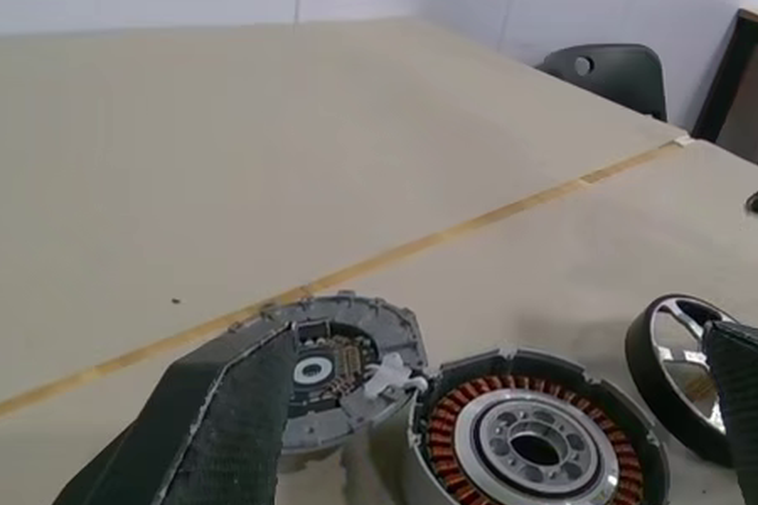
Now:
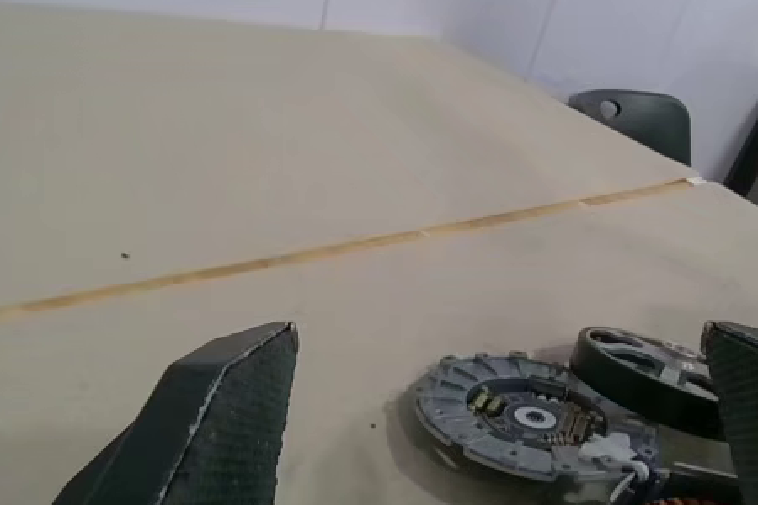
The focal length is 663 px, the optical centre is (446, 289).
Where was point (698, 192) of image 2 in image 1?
[689, 153]
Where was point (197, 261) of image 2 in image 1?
[243, 299]
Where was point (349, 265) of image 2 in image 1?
[383, 281]
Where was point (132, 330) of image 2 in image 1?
hidden
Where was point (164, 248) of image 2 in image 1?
[208, 289]
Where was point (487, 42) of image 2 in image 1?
[457, 14]
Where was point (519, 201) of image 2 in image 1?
[524, 187]
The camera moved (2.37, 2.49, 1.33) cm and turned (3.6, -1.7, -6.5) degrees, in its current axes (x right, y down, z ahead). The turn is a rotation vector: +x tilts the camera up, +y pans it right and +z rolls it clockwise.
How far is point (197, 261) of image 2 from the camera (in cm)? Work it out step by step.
In image 1: (243, 299)
Lens distortion: small
With the camera's turn undone = (243, 299) rotated by (-3.6, 1.7, 6.5) degrees = (262, 319)
Parallax in x = 262 − 197 = 65 px
Pixels from centre = 262 − 446 = -184 px
Depth = (focal length × move right − pixels from centre × move ahead) ÷ parallax = (663 × 2.37 − (-184) × 1.33) ÷ 65 = (1571.31 − (-244.72)) ÷ 65 = 1816.03 ÷ 65 = 27.9 cm
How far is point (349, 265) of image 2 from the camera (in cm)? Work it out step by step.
In image 1: (383, 281)
Lens distortion: small
With the camera's turn undone = (383, 281) rotated by (-3.6, 1.7, 6.5) degrees = (402, 317)
Parallax in x = 402 − 349 = 53 px
Pixels from centre = 402 − 446 = -44 px
Depth = (focal length × move right − pixels from centre × move ahead) ÷ parallax = (663 × 2.37 − (-44) × 1.33) ÷ 53 = (1571.31 − (-58.52)) ÷ 53 = 1629.83 ÷ 53 = 30.8 cm
